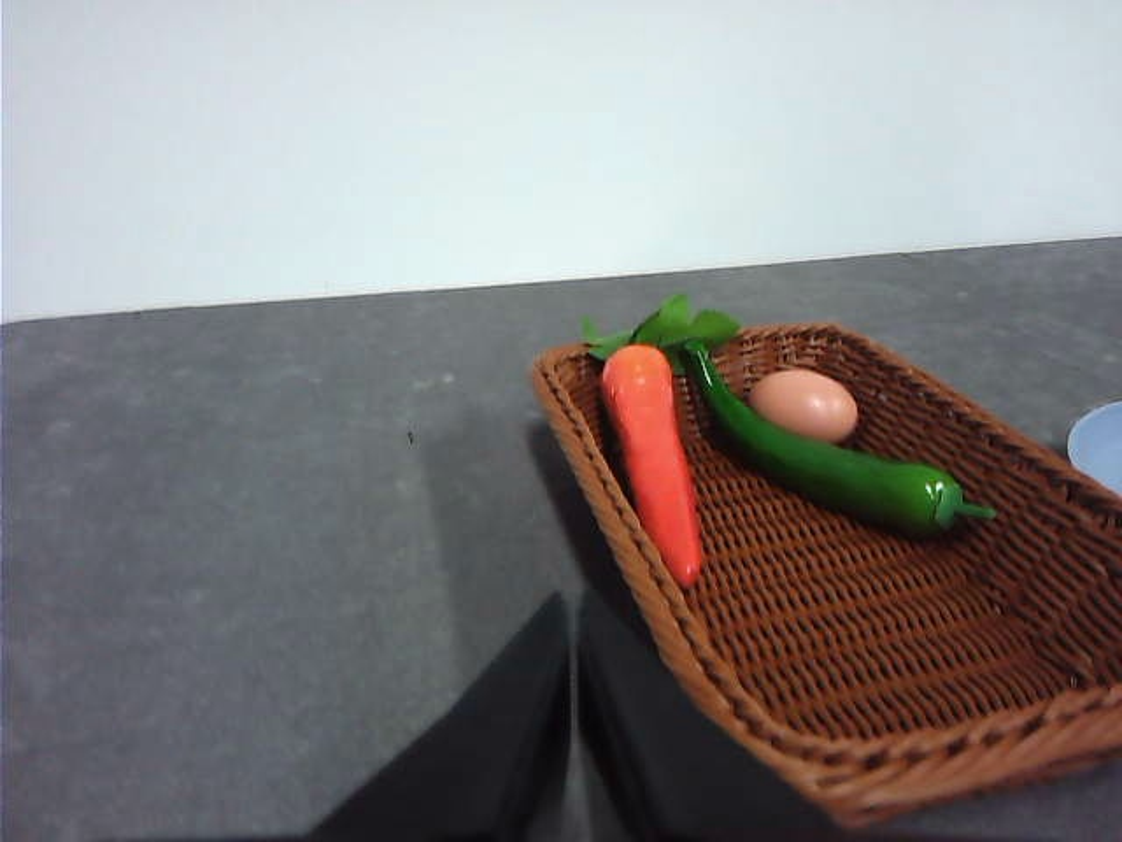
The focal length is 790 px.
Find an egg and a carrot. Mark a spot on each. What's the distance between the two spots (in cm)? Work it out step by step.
Egg: pixel (803, 402), depth ≈ 42.7 cm
Carrot: pixel (637, 381), depth ≈ 41.0 cm
Offset across the image ≈ 9.1 cm
Depth offset = 42.7 - 41.0 = 1.7 cm
Distance = sqrt(offset across the image^2 + depth offset^2) = sqrt(9.1^2 + 1.7^2) = 9.3 cm
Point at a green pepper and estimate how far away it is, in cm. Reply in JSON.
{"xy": [908, 499], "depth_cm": 35.3}
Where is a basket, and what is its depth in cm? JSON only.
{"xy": [898, 674], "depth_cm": 30.1}
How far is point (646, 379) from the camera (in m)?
0.411
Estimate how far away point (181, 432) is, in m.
0.500
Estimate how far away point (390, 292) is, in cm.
74.5
